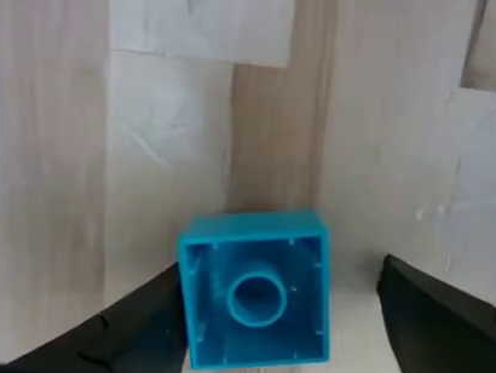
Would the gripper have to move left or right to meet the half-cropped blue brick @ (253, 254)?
Left

